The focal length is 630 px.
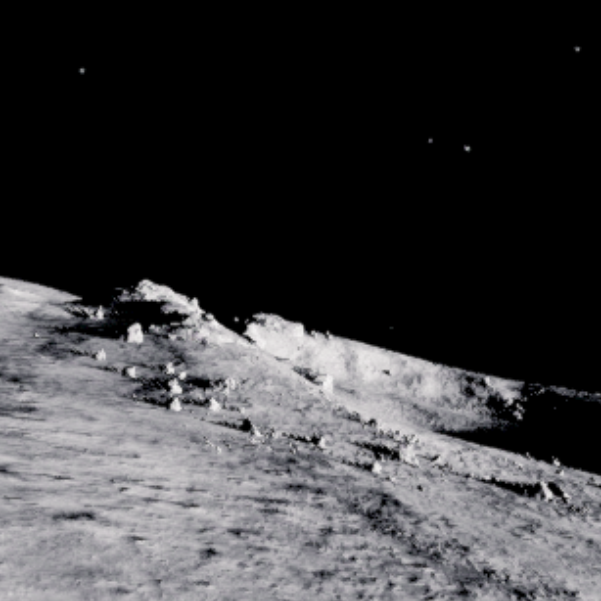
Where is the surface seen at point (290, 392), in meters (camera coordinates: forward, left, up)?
(80.61, 2.08, -11.35)

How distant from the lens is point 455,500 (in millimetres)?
42041

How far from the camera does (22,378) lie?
46156 mm

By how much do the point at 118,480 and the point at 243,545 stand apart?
16.2 feet

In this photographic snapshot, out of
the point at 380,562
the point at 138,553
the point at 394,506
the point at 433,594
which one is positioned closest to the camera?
the point at 138,553

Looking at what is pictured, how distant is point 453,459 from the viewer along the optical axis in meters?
68.8

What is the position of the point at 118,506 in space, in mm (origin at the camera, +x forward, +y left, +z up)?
(15299, 4564, -5043)

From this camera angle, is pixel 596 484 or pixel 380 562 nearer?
pixel 380 562

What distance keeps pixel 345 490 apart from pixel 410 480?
47.1ft

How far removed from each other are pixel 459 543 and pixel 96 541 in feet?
60.0

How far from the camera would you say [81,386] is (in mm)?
50953

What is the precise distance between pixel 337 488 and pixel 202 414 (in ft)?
73.4

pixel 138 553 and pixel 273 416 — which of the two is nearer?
pixel 138 553

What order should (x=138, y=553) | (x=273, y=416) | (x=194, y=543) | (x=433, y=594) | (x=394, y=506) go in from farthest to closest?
(x=273, y=416) > (x=394, y=506) > (x=433, y=594) > (x=194, y=543) > (x=138, y=553)

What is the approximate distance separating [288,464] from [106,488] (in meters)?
20.8

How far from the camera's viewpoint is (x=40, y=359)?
65.4 m

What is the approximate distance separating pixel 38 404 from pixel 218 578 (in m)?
26.9

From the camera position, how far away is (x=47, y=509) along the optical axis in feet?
41.9

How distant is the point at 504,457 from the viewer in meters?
88.3

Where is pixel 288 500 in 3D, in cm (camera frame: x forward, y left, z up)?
(2511, 75, -756)

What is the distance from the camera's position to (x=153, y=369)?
75.2 m
